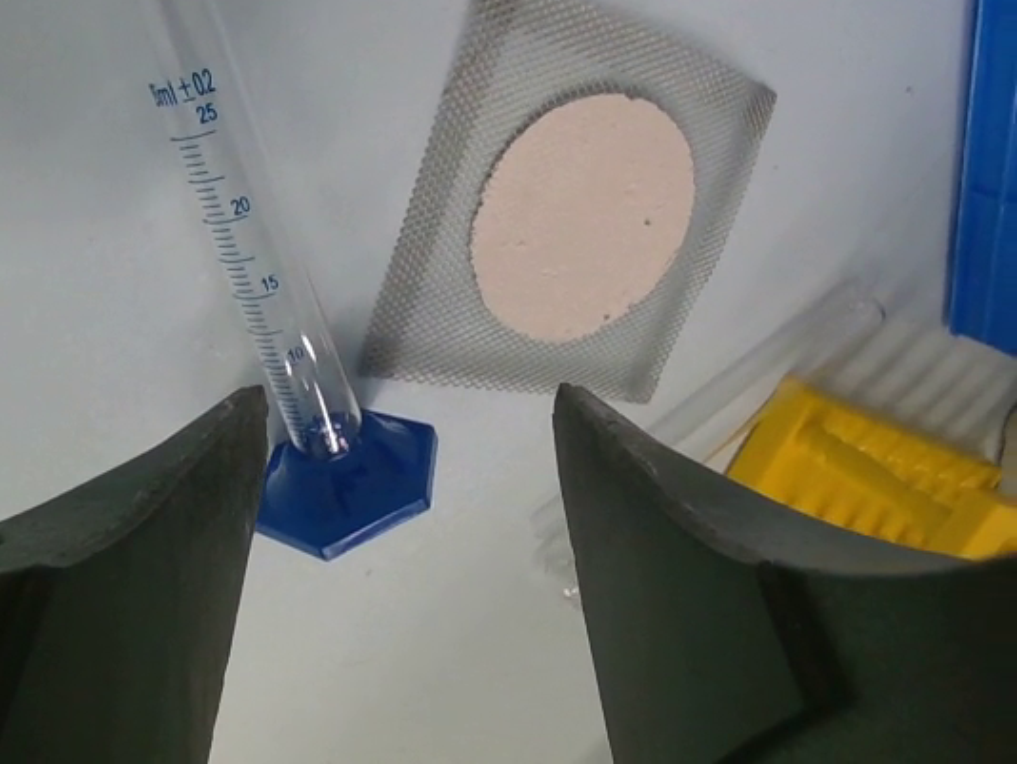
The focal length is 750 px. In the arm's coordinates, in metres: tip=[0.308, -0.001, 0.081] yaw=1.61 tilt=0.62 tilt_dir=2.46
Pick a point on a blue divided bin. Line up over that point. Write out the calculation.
Blue divided bin: pixel (985, 248)
Where the gripper would land: (298, 279)
Error right in the picture ≈ 0.305 m
Error up in the picture ≈ -0.034 m (measured in the arm's xy plane; from this camera angle, the point appears above the landing spot)
Picture right, in the arm's axes = (cos(yaw), sin(yaw)) = (cos(1.61), sin(1.61)) = (-0.039, 0.999)
Picture up, in the arm's axes = (-sin(yaw), cos(yaw)) = (-0.999, -0.039)
Move = error right × picture right + error up × picture up = 0.305 × (-0.039, 0.999) + (-0.034) × (-0.999, -0.039) = (0.022, 0.306) m
Target = tip + move = (0.308, -0.001) + (0.022, 0.306) = (0.330, 0.305) m
Length of the move = √(0.022² + 0.306²) = 0.307 m
Already lined up (within 0.02 m)? 0.307 ≥ 0.02, so no
